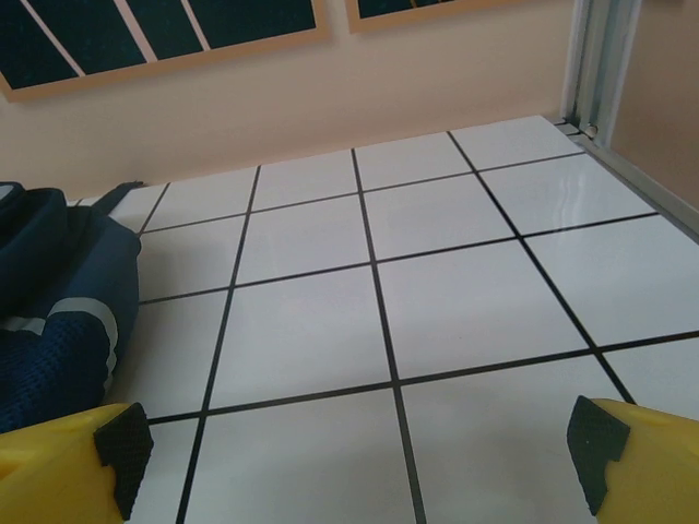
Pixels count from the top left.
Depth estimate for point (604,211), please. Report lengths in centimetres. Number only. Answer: 29.9
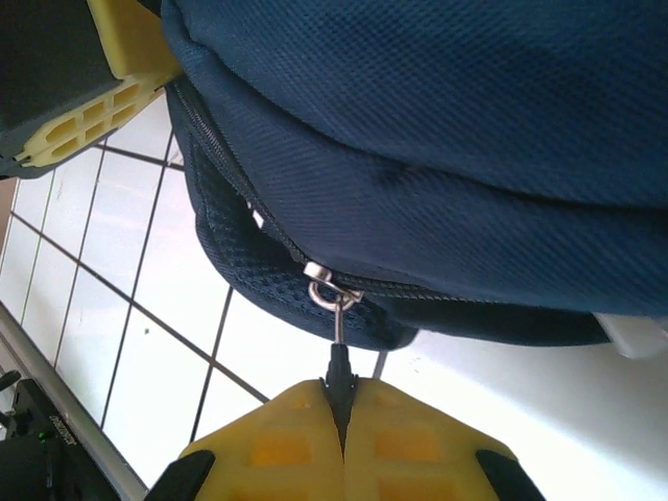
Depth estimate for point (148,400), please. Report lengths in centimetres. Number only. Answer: 26.6
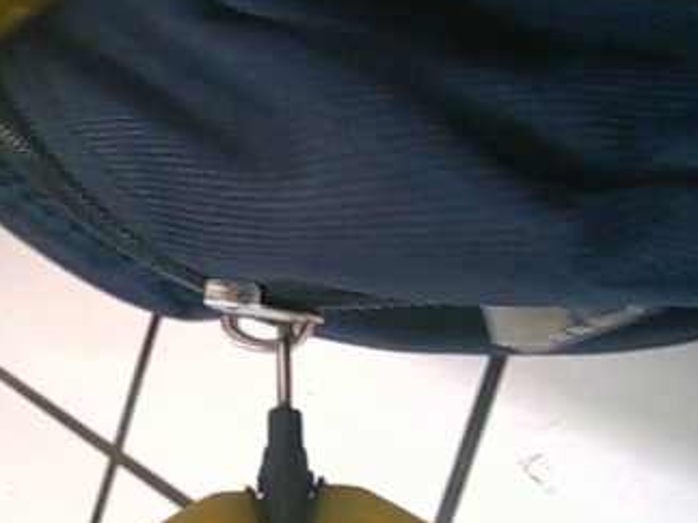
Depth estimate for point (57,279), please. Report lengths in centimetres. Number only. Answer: 26.6
